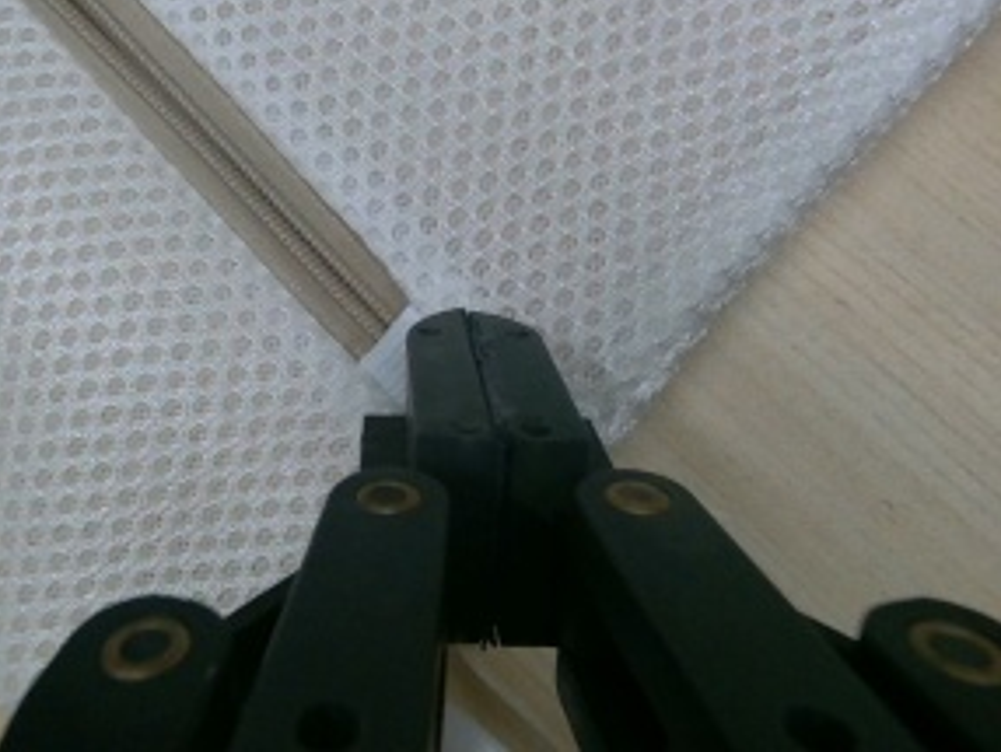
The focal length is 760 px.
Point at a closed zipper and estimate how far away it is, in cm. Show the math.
Position in the image: (187, 124)
Edges: (152, 137), (214, 81)
Span in pixels = √((214 - 152)² + (137 - 81)²) = 84 px
True span ≈ 1.4 cm
Distance = focal length × true span / span in pixels = 760 × 1.4 / 84 = 12.7 cm
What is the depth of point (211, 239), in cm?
12.0
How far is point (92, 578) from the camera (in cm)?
11.8
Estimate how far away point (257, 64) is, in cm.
12.2
